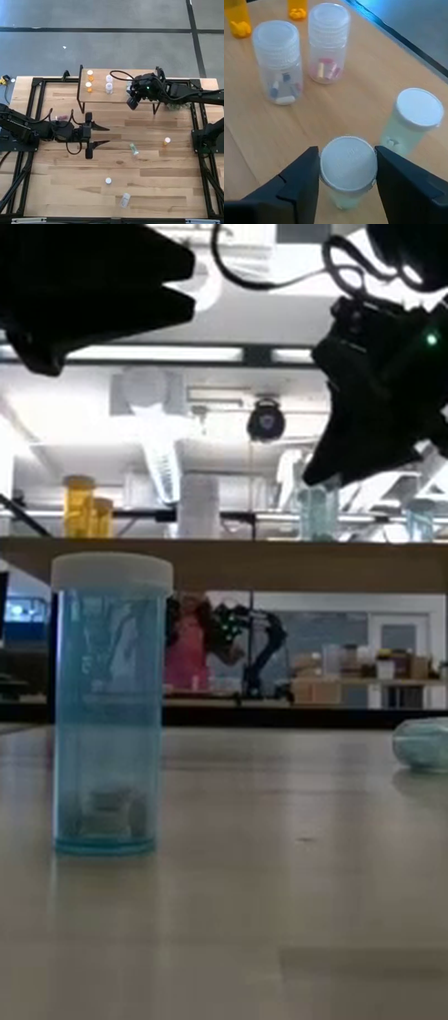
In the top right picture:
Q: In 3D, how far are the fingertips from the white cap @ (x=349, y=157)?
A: About 0.011 meters from the white cap @ (x=349, y=157).
